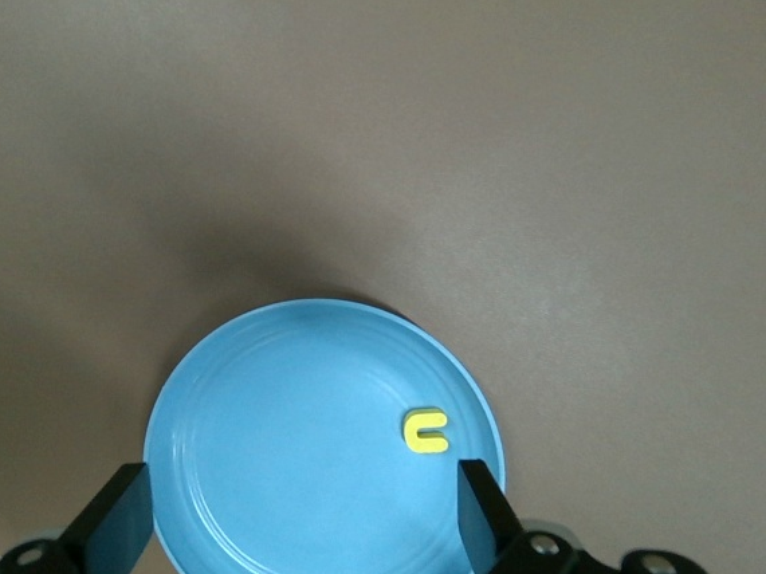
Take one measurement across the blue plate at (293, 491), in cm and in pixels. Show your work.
Actual size ≈ 19.3 cm
Opposite edges: (145, 448), (501, 448)
Size in pixels = 501 - 145 = 356 px
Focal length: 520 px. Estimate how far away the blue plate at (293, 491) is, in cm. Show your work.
Depth = focal length × actual size / size in pixels = 520 × 19.3 / 356 = 28.2 cm
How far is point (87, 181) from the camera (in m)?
0.301
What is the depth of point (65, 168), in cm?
30.1
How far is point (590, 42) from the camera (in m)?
0.276
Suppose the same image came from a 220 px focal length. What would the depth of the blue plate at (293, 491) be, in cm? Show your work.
Depth = focal length × actual size / size in pixels = 220 × 19.3 / 356 = 11.9 cm
